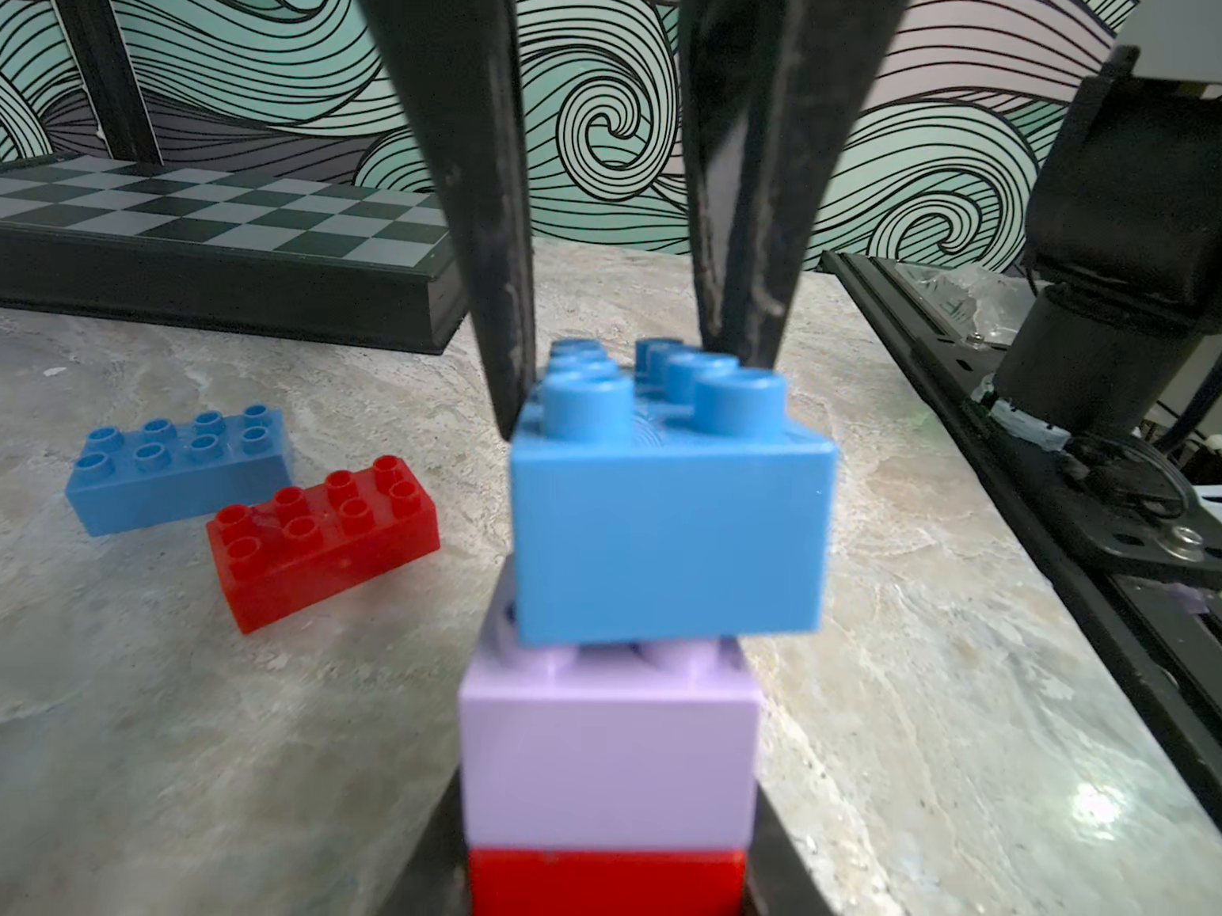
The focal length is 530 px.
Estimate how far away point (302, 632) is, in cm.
16.2
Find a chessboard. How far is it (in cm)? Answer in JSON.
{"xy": [260, 252], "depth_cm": 29.2}
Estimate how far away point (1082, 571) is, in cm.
21.0
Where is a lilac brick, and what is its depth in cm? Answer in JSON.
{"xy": [609, 741], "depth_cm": 6.4}
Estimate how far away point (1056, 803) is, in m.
0.14
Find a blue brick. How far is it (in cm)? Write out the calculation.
Position in the image: (160, 473)
Opposite edges: (168, 421), (185, 518)
Size in pixels = sqrt((185 - 168)**2 + (518 - 421)**2) = 98 px
Real size ~ 3.4 cm
Distance from the camera = focal length * real size / size in pixels = 530 * 3.4 / 98 = 18.4 cm
